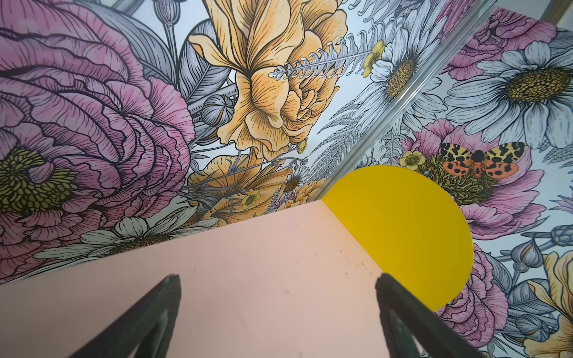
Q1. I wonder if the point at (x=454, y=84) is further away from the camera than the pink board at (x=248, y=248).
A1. Yes

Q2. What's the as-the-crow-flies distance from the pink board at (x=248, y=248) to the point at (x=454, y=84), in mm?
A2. 695

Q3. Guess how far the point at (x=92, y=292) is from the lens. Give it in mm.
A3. 103

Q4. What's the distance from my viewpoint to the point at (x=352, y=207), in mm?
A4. 318

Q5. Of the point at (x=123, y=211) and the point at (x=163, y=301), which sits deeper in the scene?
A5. point at (x=123, y=211)

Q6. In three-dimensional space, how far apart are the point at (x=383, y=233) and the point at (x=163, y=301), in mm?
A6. 292

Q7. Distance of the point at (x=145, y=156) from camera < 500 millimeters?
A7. Yes

